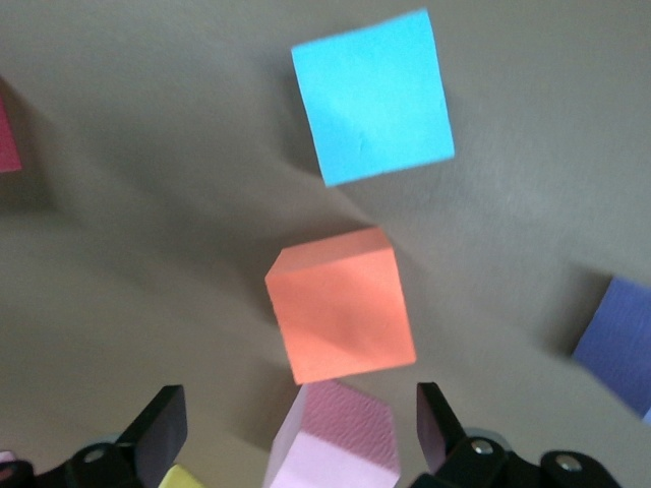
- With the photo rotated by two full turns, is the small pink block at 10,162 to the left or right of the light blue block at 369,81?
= left
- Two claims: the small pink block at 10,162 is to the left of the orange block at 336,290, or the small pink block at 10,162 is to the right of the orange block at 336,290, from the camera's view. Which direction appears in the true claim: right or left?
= left
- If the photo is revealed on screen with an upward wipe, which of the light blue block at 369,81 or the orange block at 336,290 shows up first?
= the orange block
